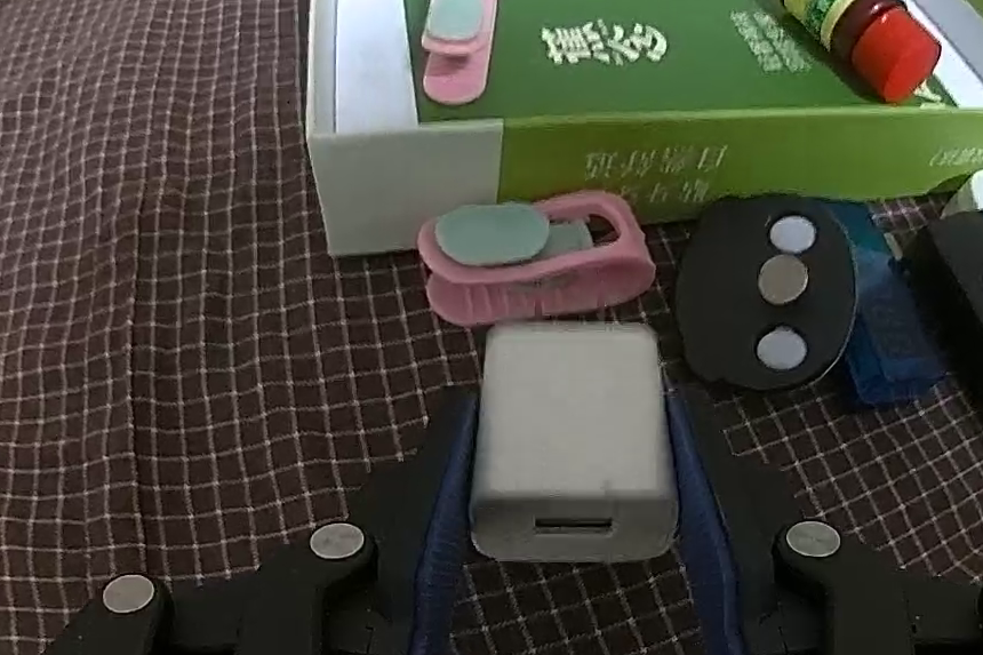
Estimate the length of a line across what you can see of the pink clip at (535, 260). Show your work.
Real size ≈ 4.7 cm
Endpoints: (426, 283), (644, 238)
Size in the image = √((644 - 426)² + (283 - 238)²) = 223 px
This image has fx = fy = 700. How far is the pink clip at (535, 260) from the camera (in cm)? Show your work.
Distance from the camera = focal length × real size / size in the image = 700 × 4.7 / 223 = 14.8 cm
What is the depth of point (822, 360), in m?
0.137
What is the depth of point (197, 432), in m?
0.123
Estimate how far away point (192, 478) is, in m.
0.116
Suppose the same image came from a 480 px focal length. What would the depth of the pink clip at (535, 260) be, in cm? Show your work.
Distance from the camera = focal length × real size / size in the image = 480 × 4.7 / 223 = 10.1 cm
